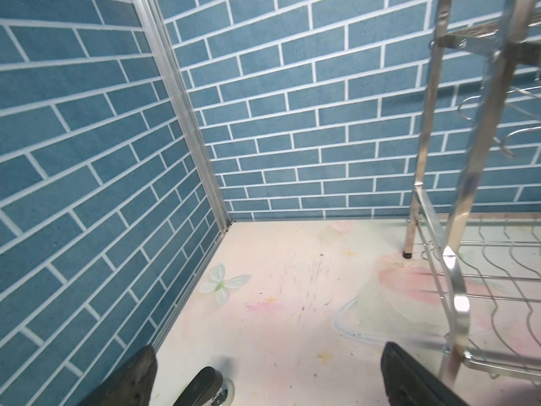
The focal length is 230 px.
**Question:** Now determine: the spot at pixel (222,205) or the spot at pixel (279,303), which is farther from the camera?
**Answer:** The spot at pixel (222,205).

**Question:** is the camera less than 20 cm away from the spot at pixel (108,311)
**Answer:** No.

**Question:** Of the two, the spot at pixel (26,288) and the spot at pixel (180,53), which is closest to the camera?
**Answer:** The spot at pixel (26,288).

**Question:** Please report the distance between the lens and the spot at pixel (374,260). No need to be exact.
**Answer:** 46 cm.

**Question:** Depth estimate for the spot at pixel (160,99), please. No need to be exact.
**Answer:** 51 cm.

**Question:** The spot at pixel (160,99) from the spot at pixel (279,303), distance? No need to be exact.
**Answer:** 48 cm.

